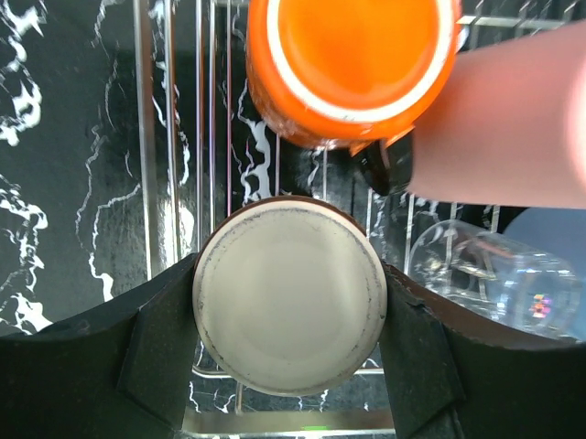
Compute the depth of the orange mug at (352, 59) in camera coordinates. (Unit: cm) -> 13.5 centimeters.
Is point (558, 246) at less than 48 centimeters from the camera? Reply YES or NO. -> YES.
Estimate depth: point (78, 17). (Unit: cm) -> 22.3 centimeters.
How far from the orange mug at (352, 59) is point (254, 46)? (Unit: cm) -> 3.8 centimeters.
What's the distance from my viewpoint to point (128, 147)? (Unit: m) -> 0.238 meters.
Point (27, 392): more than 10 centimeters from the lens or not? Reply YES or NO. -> NO.
